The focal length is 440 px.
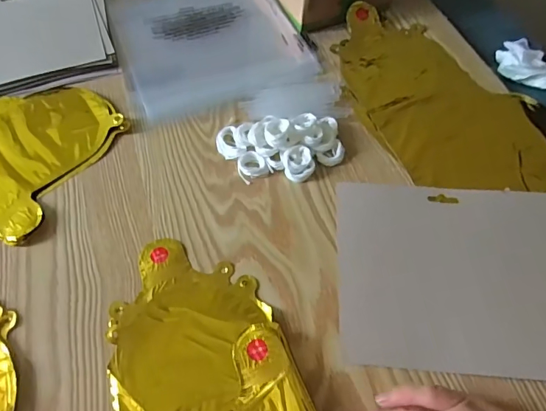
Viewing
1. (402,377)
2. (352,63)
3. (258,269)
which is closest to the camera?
(402,377)

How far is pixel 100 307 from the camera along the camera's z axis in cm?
35.6

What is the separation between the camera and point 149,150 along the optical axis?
44.3cm

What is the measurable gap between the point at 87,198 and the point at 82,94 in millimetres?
138

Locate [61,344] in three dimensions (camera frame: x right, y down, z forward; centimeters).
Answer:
(-16.7, 11.0, 33.9)

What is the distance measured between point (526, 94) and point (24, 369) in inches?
22.60

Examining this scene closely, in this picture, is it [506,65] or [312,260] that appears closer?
[312,260]

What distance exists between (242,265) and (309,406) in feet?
0.399

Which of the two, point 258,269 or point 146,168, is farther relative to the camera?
point 146,168

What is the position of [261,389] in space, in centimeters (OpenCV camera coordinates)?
(-0.9, 13.2, 31.9)

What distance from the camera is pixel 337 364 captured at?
34.3 cm

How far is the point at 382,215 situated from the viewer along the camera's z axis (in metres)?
0.415

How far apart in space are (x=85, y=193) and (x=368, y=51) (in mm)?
356

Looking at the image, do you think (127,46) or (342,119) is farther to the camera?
(127,46)

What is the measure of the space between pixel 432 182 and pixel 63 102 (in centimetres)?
39.2

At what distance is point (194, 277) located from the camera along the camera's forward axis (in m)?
0.371

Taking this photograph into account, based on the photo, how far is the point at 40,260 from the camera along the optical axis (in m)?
0.377

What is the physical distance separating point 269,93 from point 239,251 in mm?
195

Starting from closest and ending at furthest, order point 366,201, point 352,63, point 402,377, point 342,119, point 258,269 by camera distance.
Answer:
1. point 402,377
2. point 258,269
3. point 366,201
4. point 342,119
5. point 352,63

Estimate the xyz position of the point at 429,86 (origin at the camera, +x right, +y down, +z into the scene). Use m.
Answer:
(0.168, -0.129, 0.493)

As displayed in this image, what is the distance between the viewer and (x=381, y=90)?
0.495m

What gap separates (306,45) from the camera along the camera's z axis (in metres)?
0.530

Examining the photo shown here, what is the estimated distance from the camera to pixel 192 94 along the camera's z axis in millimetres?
488
